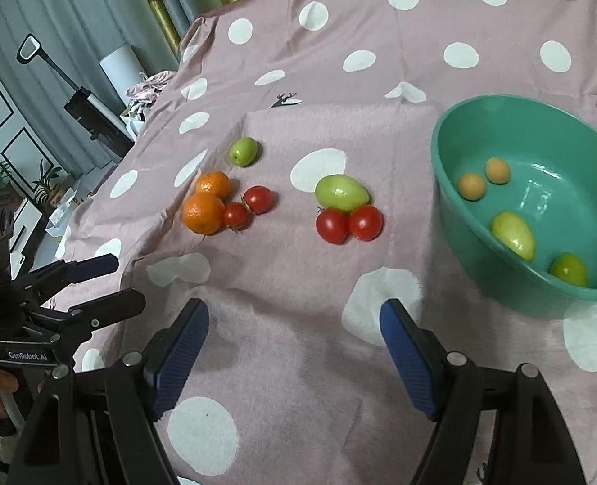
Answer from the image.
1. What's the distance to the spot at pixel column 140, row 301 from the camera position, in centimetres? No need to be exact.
15
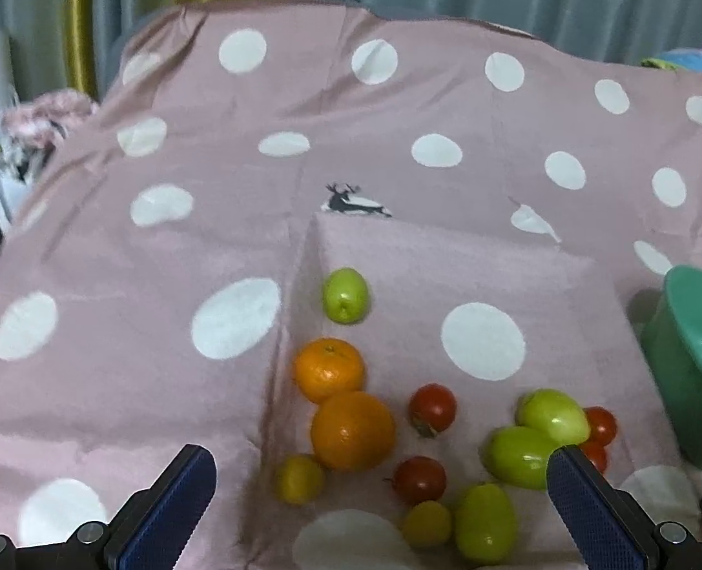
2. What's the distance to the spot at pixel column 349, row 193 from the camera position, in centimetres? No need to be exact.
43
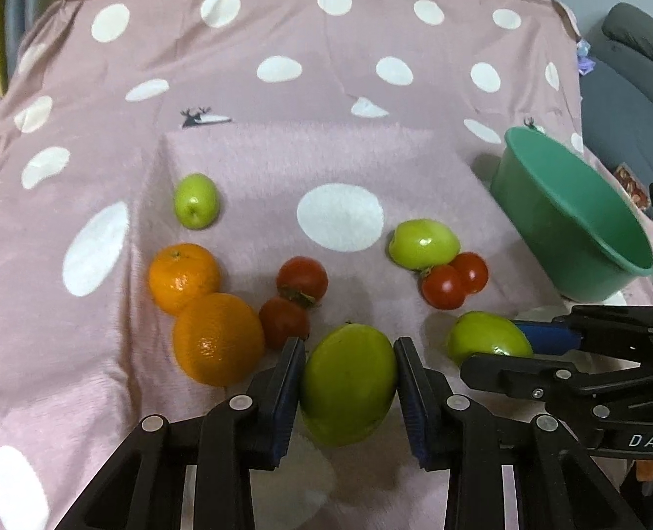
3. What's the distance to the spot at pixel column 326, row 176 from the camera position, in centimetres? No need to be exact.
26
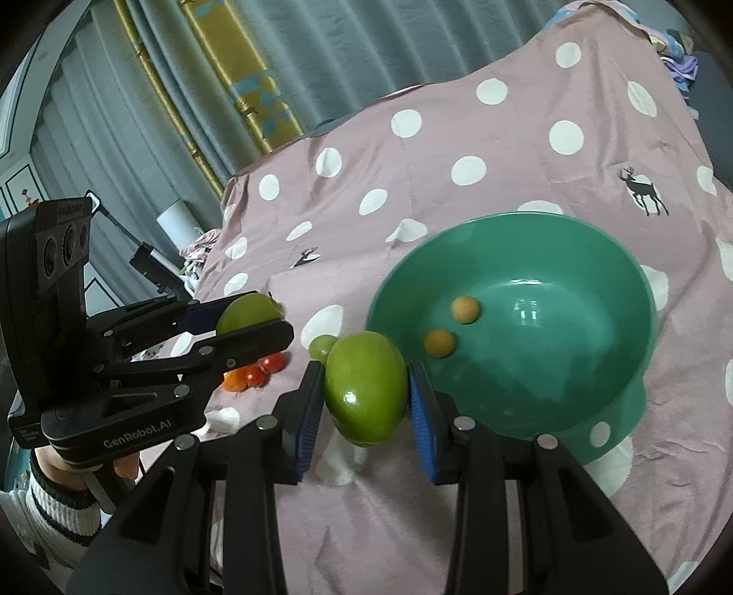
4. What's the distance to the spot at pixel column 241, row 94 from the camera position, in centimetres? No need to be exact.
78
